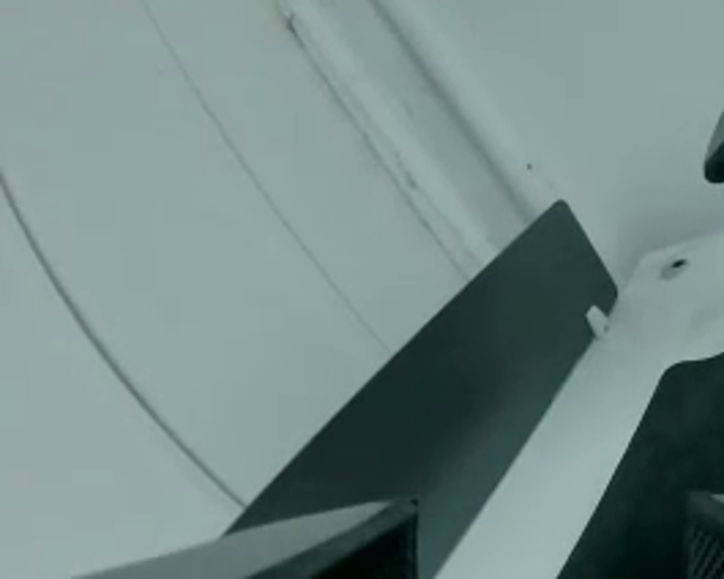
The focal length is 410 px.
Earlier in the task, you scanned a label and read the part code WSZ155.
Question: What is the depth value of the surface at x=260, y=72? No need to be exact.
Answer: It's roughly 80 centimetres from the lens.

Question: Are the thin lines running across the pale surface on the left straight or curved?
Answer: Gently curved

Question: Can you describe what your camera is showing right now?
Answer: A dark flat panel stands next to a pale bracket-like part with a hole in it, in front of a pale surface marked with curved lines, with dark-edged parts poking in at the bottom and right edges.

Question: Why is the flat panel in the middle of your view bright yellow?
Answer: It isn't yellow; it's dark grey-green.

Question: depth of the spot at x=662, y=501
No need to be exact.
Answer: About 27 centimetres.

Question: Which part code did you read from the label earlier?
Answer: The part code I read was WSZ155.

